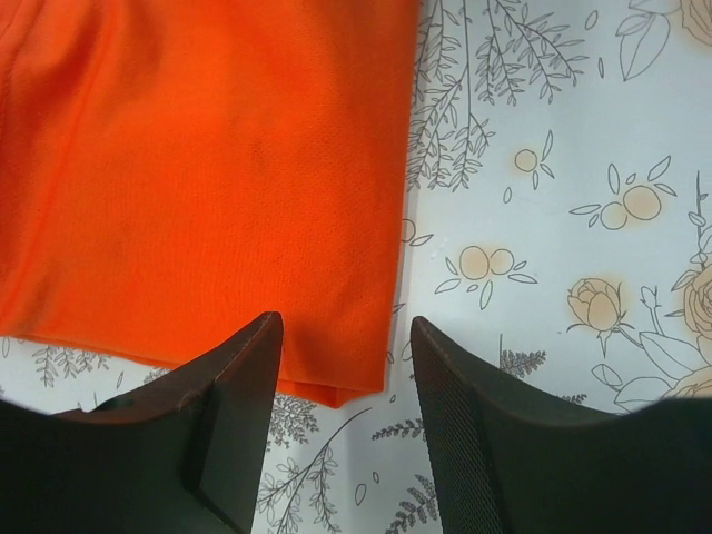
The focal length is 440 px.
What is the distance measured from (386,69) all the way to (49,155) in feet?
0.47

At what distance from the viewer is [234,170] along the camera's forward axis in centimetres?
16.5

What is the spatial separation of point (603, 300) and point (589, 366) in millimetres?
24

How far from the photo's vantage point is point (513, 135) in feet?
0.54

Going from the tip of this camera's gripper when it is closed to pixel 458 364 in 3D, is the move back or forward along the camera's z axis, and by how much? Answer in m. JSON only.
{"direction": "back", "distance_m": 0.052}

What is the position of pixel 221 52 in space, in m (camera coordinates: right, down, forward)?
(-0.050, -0.088, 0.174)

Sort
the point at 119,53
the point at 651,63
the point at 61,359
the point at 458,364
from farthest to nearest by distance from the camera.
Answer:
the point at 61,359 > the point at 119,53 > the point at 651,63 > the point at 458,364

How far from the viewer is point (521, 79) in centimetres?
16.5

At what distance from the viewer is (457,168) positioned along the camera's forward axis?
0.554 feet

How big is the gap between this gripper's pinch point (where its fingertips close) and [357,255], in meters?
0.03

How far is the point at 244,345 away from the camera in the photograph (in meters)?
0.11

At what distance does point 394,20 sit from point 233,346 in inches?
5.41

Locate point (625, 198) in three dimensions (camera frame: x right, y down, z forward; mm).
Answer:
(99, -26, 153)

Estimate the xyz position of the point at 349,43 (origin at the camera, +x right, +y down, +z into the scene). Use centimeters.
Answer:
(0.1, -8.4, 16.1)

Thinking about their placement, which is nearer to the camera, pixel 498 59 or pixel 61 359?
pixel 498 59

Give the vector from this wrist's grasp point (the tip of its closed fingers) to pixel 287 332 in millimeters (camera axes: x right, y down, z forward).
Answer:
(-21, 5, 15)

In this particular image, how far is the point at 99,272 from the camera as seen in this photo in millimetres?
173

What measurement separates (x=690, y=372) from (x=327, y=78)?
16.1 centimetres

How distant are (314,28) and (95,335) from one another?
0.15 metres

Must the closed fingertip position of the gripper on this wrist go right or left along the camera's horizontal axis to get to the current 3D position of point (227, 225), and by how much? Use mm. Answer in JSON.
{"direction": "left", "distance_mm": 44}

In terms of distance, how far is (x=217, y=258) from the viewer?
0.541 feet

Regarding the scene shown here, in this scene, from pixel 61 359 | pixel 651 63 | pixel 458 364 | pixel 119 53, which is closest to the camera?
pixel 458 364

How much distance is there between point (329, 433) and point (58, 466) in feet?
0.47

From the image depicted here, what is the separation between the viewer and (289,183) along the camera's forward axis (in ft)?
0.53

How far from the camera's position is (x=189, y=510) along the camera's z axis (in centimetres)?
6.9

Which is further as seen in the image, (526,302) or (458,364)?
(526,302)
